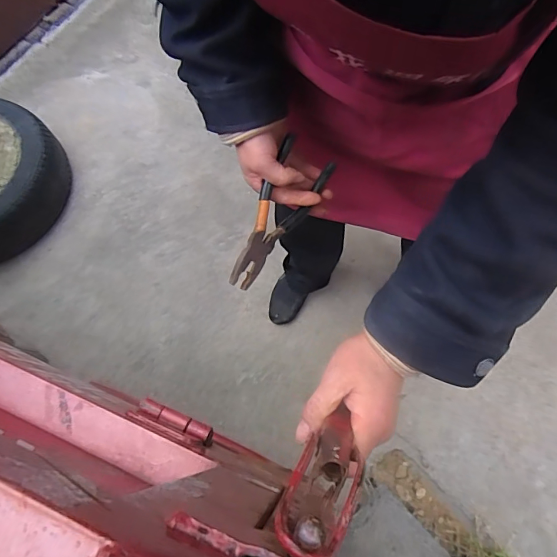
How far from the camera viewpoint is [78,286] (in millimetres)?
1384

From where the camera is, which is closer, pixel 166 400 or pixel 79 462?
pixel 79 462

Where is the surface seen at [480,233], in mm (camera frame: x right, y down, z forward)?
(160, -36, 313)

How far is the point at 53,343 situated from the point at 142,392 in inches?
13.41

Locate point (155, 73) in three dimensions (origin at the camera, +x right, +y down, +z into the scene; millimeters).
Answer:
(-496, -836, 1679)

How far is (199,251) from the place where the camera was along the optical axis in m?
1.368

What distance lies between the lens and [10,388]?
1.468ft

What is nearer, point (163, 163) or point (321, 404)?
point (321, 404)

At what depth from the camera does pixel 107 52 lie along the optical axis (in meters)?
1.847

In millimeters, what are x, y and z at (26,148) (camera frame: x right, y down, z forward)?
(-822, -430, 1400)

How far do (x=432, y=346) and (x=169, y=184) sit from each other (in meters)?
1.324

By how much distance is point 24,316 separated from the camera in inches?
54.33

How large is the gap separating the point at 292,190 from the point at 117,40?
1.822m

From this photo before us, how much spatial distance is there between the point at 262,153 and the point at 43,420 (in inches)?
13.86

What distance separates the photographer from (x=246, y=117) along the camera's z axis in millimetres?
451

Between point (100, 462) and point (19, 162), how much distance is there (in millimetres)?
1310

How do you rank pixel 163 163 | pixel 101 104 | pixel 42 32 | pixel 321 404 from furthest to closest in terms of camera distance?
pixel 42 32, pixel 101 104, pixel 163 163, pixel 321 404

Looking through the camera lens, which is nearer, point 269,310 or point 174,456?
point 174,456

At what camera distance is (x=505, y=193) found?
0.989 ft

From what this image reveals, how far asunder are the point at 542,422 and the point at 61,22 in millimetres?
2501

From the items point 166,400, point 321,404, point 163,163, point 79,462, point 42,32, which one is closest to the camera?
point 321,404

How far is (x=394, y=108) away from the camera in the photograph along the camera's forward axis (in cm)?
45.1

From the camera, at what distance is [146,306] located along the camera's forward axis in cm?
131.6
